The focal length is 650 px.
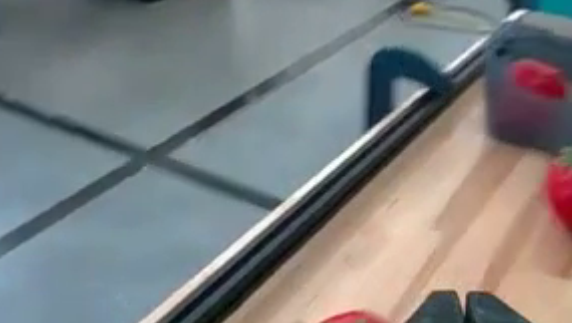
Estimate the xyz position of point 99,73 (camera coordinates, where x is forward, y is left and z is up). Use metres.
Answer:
(2.974, 0.767, 0.365)

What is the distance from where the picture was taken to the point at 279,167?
7.351 ft

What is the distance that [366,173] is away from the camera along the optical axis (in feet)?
1.77

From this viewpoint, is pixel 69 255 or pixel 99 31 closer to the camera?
pixel 69 255

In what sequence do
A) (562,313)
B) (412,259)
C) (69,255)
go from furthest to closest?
(69,255) > (412,259) > (562,313)

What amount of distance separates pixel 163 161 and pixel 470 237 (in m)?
1.92

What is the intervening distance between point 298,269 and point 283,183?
66.76 inches

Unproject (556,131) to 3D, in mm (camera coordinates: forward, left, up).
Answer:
(555, -242, 28)

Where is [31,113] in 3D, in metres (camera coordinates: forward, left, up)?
(2.680, 0.938, 0.173)

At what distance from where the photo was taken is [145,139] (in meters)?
2.46

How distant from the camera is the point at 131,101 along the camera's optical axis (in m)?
2.73

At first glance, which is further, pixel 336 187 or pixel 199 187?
pixel 199 187

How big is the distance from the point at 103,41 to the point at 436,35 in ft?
5.19

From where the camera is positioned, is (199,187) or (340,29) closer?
(199,187)

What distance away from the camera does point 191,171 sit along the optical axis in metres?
2.25

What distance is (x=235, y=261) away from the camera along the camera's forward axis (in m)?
0.44

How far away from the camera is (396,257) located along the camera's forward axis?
0.46 metres

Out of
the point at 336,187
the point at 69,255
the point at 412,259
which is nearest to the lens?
the point at 412,259

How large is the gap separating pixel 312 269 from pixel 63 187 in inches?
74.83

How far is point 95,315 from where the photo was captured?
1692 millimetres

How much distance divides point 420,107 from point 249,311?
0.29 meters

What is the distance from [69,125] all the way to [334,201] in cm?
223.9

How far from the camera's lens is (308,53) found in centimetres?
309.3
